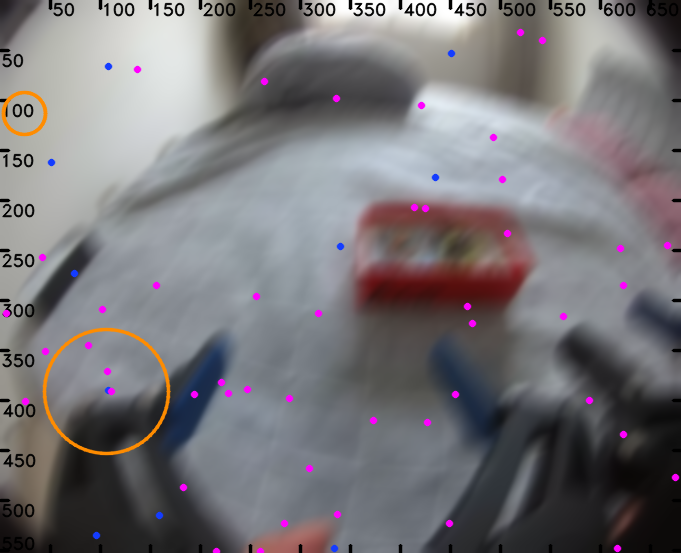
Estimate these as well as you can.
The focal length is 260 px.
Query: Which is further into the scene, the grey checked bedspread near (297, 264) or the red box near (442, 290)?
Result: The grey checked bedspread.
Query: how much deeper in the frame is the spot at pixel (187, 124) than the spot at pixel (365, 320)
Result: 1095 mm.
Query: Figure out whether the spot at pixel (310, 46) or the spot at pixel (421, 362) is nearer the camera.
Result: The spot at pixel (421, 362).
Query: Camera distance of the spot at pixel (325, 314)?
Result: 265 mm.
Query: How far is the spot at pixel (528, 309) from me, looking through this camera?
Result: 242 mm.
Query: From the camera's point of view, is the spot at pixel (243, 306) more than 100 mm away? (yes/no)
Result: Yes.
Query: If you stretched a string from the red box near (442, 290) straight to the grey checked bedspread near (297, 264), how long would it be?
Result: 169 mm.
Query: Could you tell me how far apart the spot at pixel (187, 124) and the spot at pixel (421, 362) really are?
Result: 1846 mm.
